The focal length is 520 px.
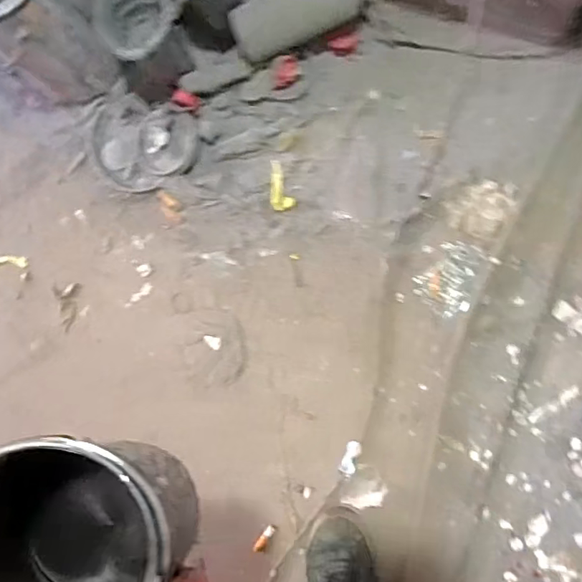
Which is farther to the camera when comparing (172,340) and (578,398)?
(172,340)

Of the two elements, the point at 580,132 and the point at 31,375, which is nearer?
the point at 580,132

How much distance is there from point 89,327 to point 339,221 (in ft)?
1.38

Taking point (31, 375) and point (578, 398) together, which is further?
point (31, 375)

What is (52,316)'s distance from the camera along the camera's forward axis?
0.87 meters

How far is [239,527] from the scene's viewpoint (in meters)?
0.76

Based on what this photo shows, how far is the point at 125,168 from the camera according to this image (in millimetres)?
860

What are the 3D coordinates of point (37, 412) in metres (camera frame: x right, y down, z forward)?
(-0.394, 0.200, 0.842)

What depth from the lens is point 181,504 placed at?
26.2 cm

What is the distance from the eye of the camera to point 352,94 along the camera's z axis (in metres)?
0.81

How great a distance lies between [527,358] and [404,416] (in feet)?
0.63

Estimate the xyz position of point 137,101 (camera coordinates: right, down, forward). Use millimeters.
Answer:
(-225, -274, 872)

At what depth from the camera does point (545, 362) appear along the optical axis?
690 millimetres

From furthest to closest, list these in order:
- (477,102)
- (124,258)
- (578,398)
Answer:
(124,258), (477,102), (578,398)

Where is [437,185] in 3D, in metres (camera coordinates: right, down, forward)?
(0.209, -0.140, 0.743)

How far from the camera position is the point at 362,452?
2.375ft

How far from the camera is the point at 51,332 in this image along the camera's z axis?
858 mm

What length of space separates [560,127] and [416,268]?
0.27m

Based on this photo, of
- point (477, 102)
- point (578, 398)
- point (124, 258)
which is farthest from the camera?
point (124, 258)

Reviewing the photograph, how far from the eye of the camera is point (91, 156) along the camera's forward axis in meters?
0.88

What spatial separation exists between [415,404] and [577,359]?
0.762ft

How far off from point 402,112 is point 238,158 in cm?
25.0

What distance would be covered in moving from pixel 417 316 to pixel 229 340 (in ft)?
0.93
